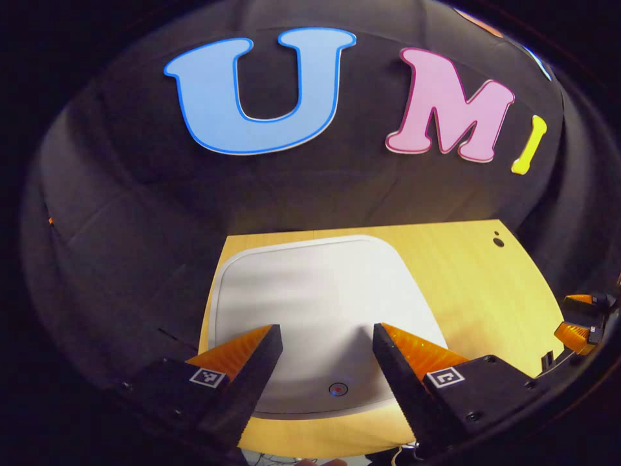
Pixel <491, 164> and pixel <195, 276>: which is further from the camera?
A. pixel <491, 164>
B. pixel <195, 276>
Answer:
B
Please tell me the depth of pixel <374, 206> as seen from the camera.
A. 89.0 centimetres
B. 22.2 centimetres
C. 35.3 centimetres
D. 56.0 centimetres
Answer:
D
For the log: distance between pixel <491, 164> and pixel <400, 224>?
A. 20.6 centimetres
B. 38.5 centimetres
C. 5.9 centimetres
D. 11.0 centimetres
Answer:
B
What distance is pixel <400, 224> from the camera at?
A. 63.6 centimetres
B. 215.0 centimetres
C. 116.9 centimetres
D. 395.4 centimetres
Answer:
A
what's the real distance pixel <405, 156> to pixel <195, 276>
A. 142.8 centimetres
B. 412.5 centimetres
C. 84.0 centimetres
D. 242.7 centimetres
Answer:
C
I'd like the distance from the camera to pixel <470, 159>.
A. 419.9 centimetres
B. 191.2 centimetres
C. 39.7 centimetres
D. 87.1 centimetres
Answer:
C
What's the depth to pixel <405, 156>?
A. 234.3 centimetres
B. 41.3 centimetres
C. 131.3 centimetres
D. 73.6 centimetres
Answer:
B
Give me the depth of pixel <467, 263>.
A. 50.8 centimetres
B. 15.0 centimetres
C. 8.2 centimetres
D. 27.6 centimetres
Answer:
A
